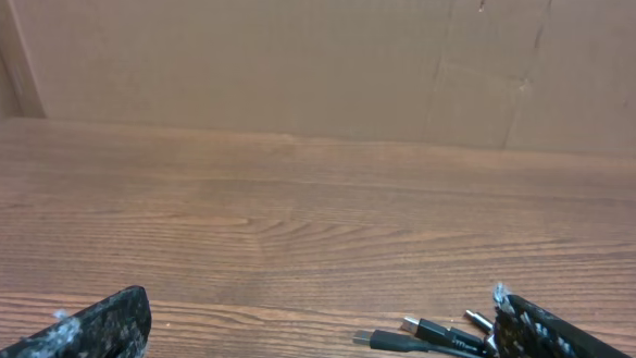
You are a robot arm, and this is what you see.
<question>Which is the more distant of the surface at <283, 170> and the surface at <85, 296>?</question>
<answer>The surface at <283, 170>.</answer>
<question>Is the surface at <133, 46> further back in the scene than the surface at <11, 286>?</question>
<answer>Yes.</answer>
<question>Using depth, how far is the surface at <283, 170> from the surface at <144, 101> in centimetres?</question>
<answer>29.1 centimetres.</answer>
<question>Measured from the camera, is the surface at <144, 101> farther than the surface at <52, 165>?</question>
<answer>Yes.</answer>
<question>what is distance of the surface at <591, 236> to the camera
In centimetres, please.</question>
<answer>40.1 centimetres.</answer>
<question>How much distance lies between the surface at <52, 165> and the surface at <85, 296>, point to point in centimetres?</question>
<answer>27.6 centimetres.</answer>
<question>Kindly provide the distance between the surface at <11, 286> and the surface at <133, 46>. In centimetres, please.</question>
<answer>40.0 centimetres.</answer>
